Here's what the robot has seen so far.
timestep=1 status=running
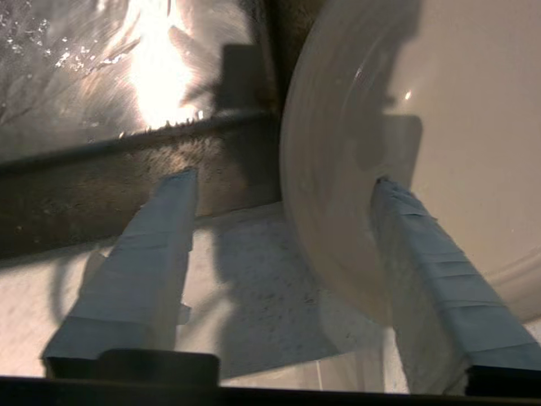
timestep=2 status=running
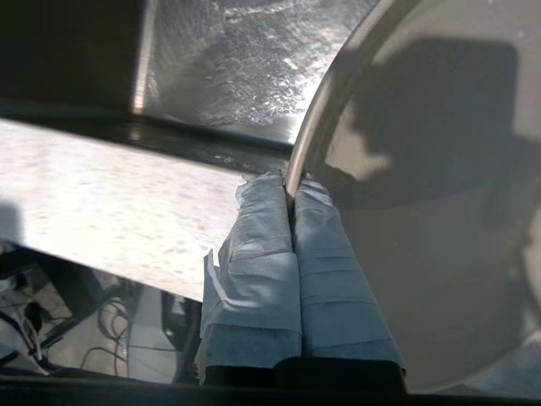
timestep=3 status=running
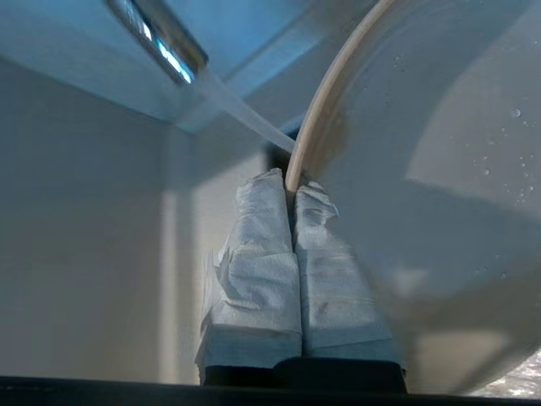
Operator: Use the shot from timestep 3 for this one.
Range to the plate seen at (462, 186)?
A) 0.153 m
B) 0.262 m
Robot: A
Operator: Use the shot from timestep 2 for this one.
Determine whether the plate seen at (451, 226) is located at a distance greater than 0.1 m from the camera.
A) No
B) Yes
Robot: B
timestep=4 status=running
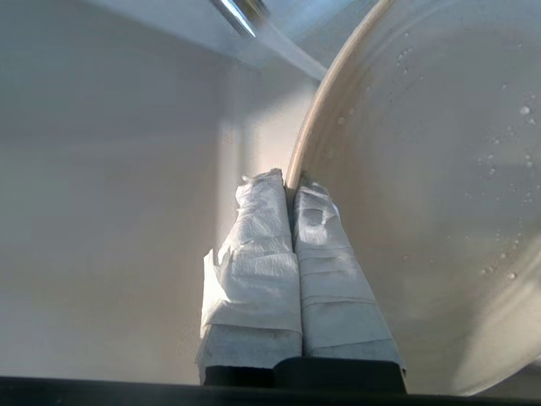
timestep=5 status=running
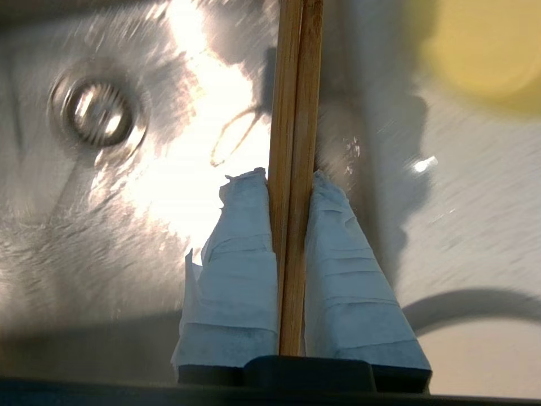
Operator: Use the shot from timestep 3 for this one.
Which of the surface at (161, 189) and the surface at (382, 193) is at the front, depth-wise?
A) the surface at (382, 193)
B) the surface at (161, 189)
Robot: A
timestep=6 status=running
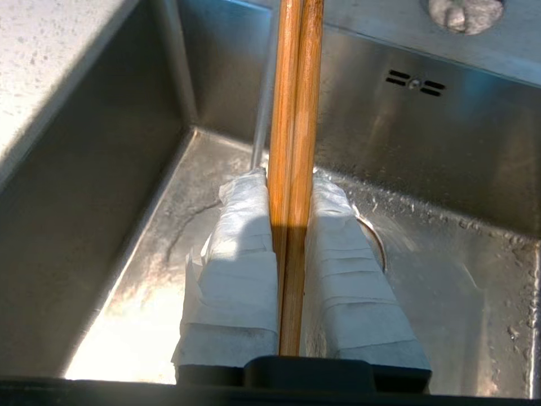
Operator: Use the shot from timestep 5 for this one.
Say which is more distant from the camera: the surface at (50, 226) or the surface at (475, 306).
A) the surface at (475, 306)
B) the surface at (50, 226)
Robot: B
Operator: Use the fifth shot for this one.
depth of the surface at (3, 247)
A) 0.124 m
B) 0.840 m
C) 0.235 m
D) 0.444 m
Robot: D
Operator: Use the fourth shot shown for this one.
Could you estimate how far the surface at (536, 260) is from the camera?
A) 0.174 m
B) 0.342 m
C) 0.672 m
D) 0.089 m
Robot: A
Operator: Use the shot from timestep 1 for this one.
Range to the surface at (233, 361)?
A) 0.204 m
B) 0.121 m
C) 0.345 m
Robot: A
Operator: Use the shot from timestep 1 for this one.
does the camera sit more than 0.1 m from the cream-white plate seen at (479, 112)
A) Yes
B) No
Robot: A
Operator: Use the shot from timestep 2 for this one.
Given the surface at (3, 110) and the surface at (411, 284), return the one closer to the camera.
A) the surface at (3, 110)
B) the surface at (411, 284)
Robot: B
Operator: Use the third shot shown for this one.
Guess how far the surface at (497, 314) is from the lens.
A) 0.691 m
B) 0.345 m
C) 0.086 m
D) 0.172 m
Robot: D
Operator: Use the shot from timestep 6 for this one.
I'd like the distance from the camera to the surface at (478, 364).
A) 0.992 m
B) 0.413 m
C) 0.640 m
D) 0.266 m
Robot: B
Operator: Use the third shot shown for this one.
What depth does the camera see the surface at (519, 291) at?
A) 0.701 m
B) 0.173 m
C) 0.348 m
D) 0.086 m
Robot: B
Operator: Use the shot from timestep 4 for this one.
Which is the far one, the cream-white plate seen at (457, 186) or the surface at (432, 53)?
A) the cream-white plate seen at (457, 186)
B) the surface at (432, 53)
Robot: A
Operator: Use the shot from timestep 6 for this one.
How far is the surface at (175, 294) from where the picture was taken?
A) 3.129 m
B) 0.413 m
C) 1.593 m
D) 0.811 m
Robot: B
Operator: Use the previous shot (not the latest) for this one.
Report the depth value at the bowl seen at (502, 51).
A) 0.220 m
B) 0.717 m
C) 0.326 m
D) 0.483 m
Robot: A
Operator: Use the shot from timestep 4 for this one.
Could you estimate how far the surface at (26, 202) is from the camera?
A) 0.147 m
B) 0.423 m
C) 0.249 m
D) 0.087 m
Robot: B
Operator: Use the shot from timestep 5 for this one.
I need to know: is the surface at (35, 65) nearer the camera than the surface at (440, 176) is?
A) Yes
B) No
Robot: B
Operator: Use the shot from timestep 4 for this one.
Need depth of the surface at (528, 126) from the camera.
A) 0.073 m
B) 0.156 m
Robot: B
